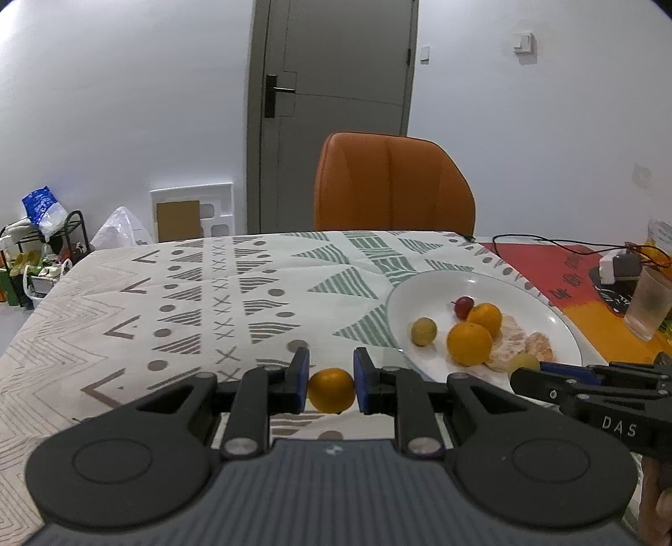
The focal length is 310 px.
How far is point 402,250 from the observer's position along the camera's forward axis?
1.540ft

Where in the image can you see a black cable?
[546, 242]

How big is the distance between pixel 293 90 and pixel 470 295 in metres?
1.465

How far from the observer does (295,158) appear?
1.556 meters

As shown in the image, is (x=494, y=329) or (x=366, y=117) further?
(x=366, y=117)

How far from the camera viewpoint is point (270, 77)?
1303mm

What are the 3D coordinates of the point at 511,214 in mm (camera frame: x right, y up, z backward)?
(660, 245, -1007)

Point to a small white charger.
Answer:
(608,267)

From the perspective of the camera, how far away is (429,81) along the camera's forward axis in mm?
1324

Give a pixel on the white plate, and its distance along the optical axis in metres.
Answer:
(403, 294), 0.306 metres

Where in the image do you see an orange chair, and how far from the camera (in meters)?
(393,189), 0.796 meters

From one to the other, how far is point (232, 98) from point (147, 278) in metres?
1.342

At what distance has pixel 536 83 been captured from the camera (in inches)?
29.00

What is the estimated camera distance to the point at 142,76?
3.603ft

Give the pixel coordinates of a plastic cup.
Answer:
(649, 305)

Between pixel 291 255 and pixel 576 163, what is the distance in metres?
0.899

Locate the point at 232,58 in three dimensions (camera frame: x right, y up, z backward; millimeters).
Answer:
(-500, 1094, -1198)

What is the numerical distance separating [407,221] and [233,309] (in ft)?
2.067

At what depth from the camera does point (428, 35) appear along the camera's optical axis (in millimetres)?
1219

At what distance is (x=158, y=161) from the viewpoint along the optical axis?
135.1 centimetres

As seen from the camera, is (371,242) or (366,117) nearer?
(371,242)
